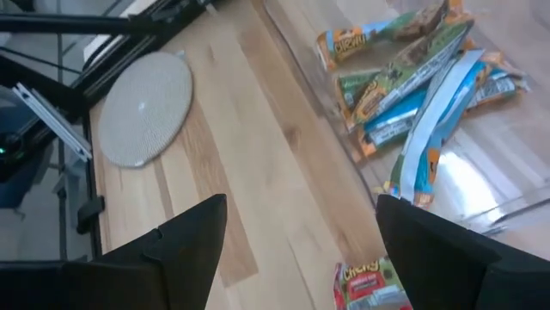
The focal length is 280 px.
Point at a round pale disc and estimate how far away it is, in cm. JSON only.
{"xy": [147, 108], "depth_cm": 43.3}
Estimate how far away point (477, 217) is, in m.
0.219
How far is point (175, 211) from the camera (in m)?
0.359
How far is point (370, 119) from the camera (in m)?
0.252
